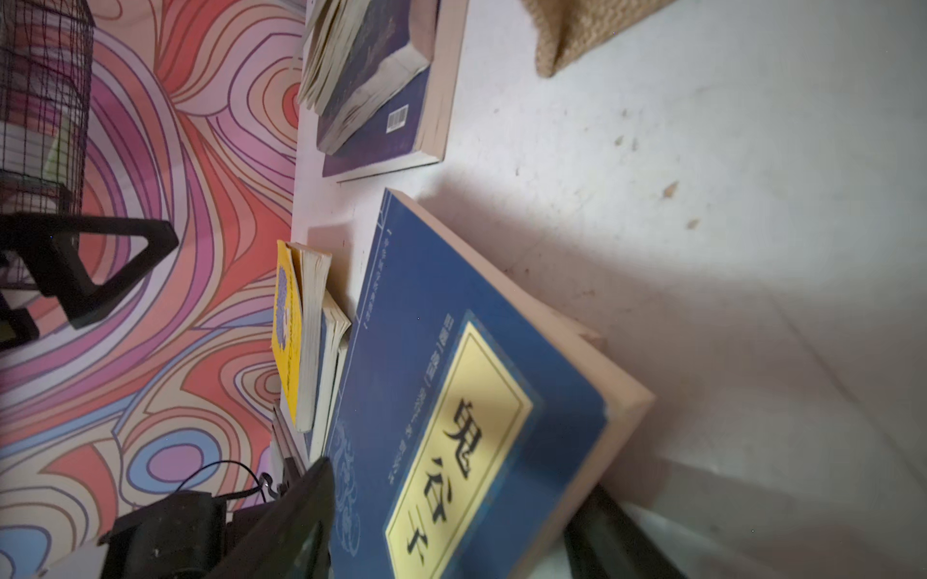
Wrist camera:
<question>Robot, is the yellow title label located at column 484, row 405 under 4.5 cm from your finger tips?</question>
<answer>Yes.</answer>
